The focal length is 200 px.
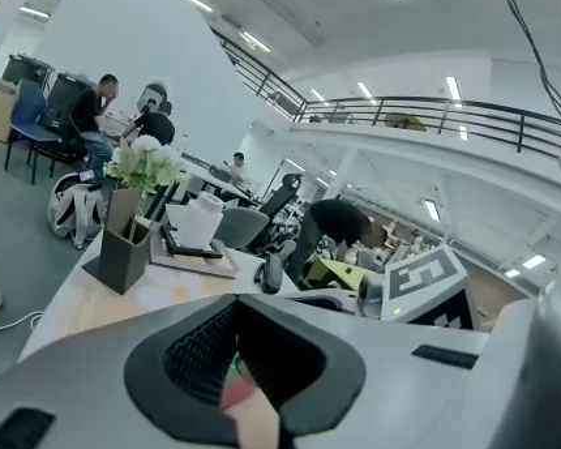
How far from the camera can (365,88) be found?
160.29 inches

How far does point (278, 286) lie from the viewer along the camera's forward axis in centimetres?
55.5

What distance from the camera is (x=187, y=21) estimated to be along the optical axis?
1810mm

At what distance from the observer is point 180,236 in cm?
43.9

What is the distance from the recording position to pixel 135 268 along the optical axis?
269 mm

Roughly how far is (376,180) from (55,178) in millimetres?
5370

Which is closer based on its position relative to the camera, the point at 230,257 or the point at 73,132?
the point at 230,257

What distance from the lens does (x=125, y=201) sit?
0.251m

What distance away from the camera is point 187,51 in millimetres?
2052

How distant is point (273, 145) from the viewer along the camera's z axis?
203.84 inches

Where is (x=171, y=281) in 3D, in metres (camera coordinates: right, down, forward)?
(-0.219, 0.124, 0.362)

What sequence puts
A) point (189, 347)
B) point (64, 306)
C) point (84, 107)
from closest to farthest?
1. point (189, 347)
2. point (64, 306)
3. point (84, 107)

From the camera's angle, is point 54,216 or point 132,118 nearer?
point 54,216

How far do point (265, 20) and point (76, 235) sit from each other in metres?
5.771

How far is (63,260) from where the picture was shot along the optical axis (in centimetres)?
71.3

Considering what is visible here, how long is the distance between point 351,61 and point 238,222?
5256 millimetres

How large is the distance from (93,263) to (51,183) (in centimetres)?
188.3

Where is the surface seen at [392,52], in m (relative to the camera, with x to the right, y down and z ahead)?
(2.644, -3.519, 3.209)

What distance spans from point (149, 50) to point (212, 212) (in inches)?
122.63

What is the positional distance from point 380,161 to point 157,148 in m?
4.393

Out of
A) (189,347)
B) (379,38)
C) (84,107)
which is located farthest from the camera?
(379,38)

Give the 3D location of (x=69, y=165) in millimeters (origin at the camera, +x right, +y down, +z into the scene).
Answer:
(-2378, -628, 1378)
